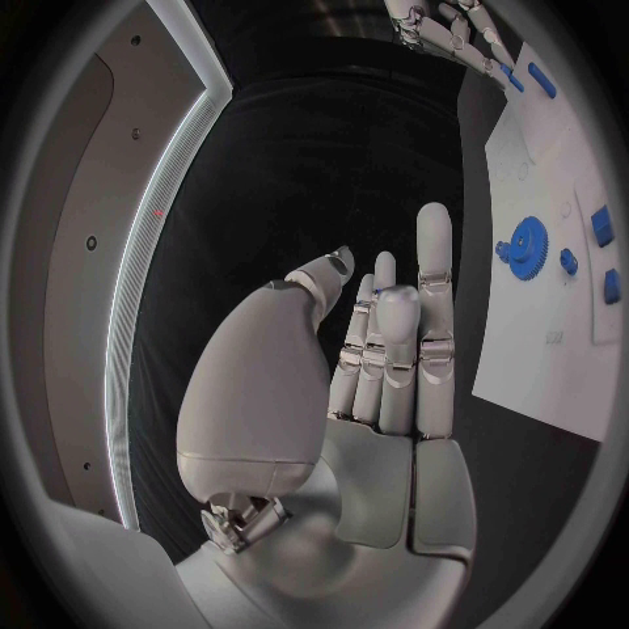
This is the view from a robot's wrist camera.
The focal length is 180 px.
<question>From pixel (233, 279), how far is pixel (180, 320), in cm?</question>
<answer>39.7 cm</answer>
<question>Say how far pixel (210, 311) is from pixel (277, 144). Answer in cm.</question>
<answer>72.0 cm</answer>
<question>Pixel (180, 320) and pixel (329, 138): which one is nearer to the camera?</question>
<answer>pixel (329, 138)</answer>
